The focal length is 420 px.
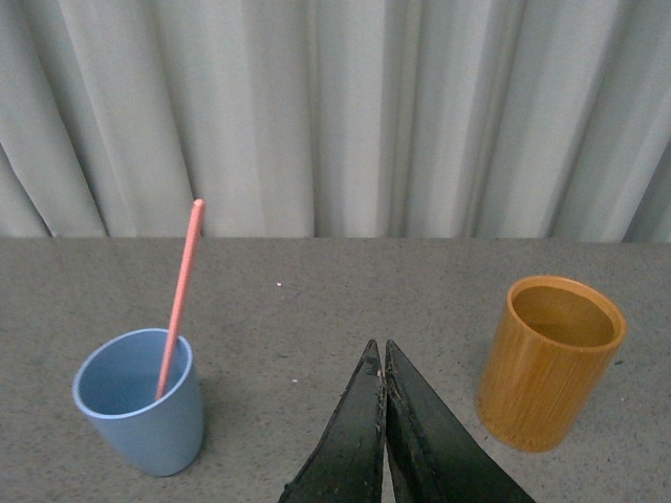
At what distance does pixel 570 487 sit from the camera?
32.7 cm

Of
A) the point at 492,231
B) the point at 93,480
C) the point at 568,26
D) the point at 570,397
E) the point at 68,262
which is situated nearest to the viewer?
the point at 570,397

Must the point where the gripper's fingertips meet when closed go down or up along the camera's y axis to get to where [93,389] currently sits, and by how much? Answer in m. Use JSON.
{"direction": "down", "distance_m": 0.072}

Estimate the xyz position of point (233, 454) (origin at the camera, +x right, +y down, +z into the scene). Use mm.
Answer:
(-87, 167, 349)

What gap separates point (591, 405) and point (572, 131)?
343 millimetres

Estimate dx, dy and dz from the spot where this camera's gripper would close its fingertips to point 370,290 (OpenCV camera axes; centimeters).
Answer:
(3.5, 2.0, 42.3)

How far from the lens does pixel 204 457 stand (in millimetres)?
347

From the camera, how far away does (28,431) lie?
1.205 ft

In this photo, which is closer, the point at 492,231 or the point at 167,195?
the point at 167,195

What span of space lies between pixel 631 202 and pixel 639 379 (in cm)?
29.5

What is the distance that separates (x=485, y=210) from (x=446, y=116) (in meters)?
0.181

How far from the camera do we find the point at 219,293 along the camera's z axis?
0.518m

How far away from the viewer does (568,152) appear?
1.825 ft

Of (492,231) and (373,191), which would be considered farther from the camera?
(492,231)

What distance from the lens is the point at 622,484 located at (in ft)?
1.082

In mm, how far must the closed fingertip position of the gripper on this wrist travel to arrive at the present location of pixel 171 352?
242

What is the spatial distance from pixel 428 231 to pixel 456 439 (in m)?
0.590

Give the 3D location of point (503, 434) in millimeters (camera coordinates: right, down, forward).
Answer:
(144, 153, 356)

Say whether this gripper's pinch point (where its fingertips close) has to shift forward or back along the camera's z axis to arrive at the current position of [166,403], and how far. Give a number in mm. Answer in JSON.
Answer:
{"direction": "forward", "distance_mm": 170}

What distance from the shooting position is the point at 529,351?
29.6 cm

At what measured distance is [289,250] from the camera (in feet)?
1.950

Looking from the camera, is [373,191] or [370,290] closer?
[370,290]

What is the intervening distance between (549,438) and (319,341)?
9.15 inches

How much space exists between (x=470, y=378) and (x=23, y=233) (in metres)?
0.658

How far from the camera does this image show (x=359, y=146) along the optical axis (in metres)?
0.558

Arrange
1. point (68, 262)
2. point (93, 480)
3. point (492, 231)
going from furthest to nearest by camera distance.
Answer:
point (492, 231) > point (68, 262) > point (93, 480)

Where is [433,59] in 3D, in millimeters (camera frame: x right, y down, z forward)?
(122, -247, 518)
